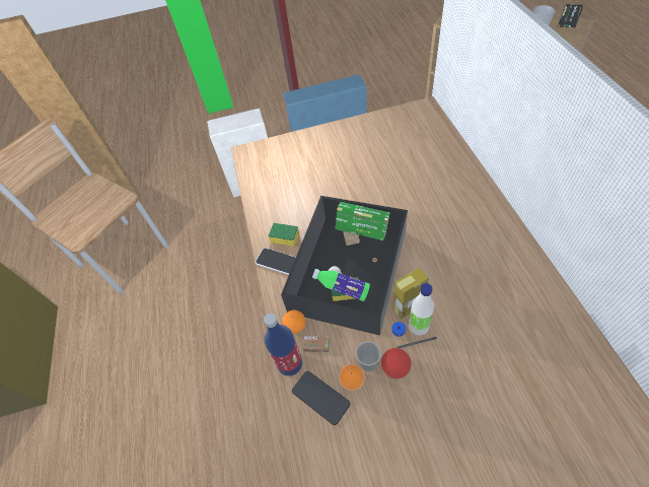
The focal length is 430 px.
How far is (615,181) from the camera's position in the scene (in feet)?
3.395

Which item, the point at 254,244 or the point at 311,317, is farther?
the point at 254,244

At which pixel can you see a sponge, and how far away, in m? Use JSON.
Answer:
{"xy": [284, 234], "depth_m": 1.492}

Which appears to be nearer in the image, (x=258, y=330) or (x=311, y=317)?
(x=311, y=317)

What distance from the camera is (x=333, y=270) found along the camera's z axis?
135.3 centimetres

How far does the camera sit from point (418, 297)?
3.790 ft

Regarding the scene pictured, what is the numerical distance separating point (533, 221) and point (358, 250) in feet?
1.924

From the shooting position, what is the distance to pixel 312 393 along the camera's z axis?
1199 mm

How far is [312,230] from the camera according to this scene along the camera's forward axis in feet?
4.695

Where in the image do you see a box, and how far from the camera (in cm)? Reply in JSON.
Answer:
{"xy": [315, 344], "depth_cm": 126.8}

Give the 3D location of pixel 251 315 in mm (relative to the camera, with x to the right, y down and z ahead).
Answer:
(-401, 395, 2366)

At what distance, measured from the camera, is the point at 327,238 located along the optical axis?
151.2 centimetres

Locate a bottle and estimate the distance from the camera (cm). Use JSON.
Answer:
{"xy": [282, 346], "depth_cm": 108.5}

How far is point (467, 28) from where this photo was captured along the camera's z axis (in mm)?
1492

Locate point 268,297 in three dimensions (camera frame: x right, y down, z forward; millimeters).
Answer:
(-184, 177, 1399)

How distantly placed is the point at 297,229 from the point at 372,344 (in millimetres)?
508

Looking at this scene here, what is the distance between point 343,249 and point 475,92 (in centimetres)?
75.2

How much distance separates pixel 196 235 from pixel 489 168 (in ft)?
6.034

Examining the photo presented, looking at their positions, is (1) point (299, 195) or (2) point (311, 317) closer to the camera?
(2) point (311, 317)

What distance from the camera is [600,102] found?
1013 millimetres
